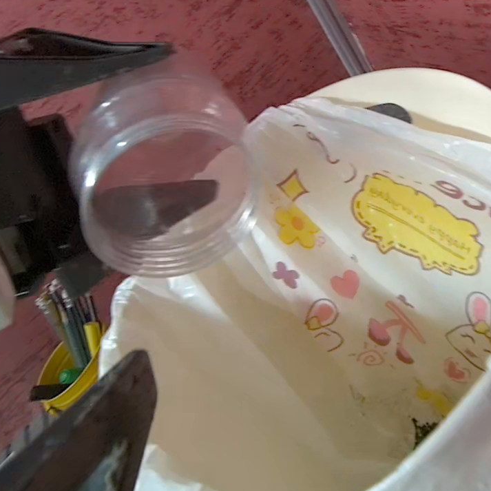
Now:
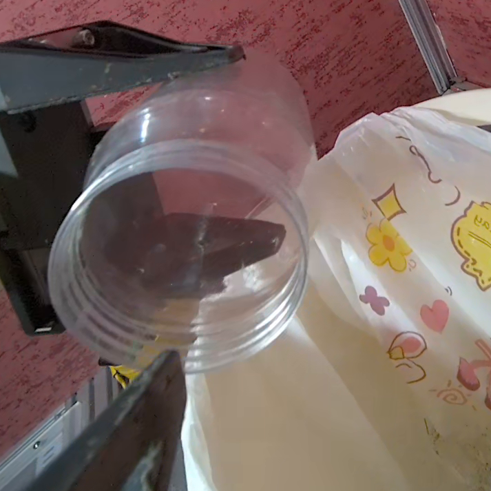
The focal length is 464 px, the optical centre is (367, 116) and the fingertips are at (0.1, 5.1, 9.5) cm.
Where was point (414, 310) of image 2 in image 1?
[325, 281]
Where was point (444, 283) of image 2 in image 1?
[349, 252]
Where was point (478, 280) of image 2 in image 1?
[379, 245]
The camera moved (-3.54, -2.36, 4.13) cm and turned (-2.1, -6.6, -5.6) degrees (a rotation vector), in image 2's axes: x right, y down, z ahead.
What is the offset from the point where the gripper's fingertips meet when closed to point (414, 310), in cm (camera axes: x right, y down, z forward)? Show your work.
Match in image 1: (325, 281)
Lens distortion: small
Without the rotation = (325, 281) rotated by (2.1, 6.6, 5.6) degrees = (364, 259)
Parallax in y = 259 - 310 = -51 px
Pixels from centre = 259 - 116 = 143 px
Depth = (focal length * move down - pixels from centre * move ahead) / parallax = (464 * (-2.36) - 143 * 4.13) / (-51) = (-1095.04 - 590.59) / (-51) = -1685.63 / (-51) = 33.1 cm
Right of the camera ~ 3.4 cm
Down from the camera ~ 12.9 cm
Offset = (right, down, depth) - fingertips = (3.4, 12.9, 33.1) - (0.1, 5.1, 9.5) = (3.3, 7.8, 23.6) cm
Between the fingers? no
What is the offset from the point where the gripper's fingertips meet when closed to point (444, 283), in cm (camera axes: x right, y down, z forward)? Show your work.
Match in image 1: (349, 252)
Lens distortion: small
Without the rotation = (349, 252) rotated by (2.1, 6.6, 5.6) degrees = (390, 234)
Parallax in x = 390 - 444 = -54 px
Pixels from centre = 390 - 367 = 23 px
Depth = (focal length * move right - pixels from centre * move ahead) / parallax = (464 * (-3.54) - 23 * 4.13) / (-54) = (-1642.56 - 94.99) / (-54) = -1737.55 / (-54) = 32.2 cm
Right of the camera ~ 5.4 cm
Down from the camera ~ 10.8 cm
Offset = (right, down, depth) - fingertips = (5.4, 10.8, 32.2) - (0.1, 5.1, 9.5) = (5.3, 5.7, 22.7) cm
Between the fingers? no
